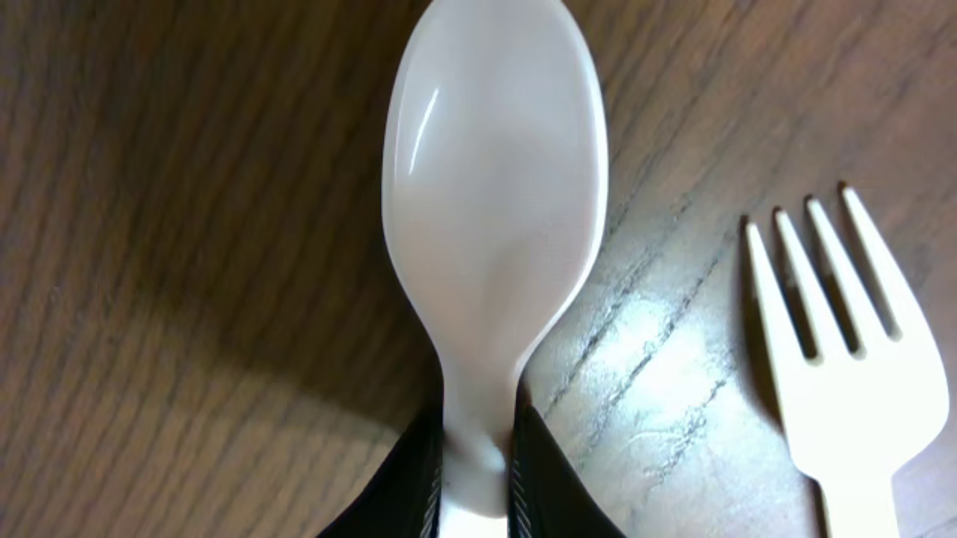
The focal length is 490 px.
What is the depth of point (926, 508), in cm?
10.2
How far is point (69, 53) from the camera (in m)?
0.07
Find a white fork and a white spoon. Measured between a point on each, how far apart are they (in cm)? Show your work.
White fork: at (862, 398), depth ≈ 7.9 cm
White spoon: at (497, 141), depth ≈ 7.0 cm
Difference across the image ≈ 7.2 cm
Depth difference = 7.9 − 7.0 = 0.9 cm
Distance = √(difference across the image² + depth difference²) = √(7.2² + 0.9²) = 7.3 cm
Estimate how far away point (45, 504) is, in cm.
10.6
